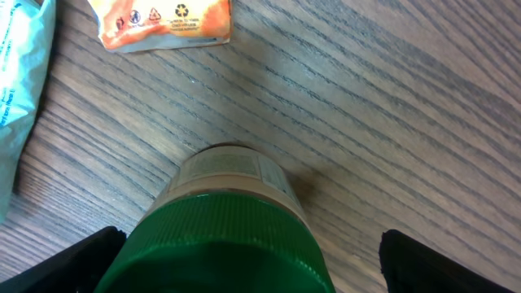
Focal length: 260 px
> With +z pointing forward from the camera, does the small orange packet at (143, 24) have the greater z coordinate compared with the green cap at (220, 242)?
Yes.
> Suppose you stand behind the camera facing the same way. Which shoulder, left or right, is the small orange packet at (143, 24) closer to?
Left.
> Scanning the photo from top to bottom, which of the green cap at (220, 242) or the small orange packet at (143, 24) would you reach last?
The green cap.
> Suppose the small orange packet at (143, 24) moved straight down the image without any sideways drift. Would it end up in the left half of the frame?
Yes.
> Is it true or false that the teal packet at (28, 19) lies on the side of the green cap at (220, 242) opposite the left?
False.
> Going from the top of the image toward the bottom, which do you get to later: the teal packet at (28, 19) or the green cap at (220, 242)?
The green cap.
